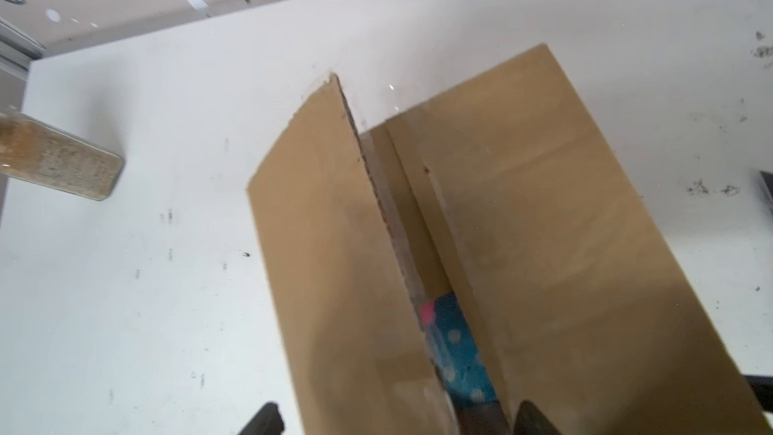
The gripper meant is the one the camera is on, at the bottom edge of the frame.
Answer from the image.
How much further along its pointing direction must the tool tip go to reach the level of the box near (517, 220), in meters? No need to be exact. Roughly 0.04 m ahead of the tips.
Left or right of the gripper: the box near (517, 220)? Right, as far as I can tell.
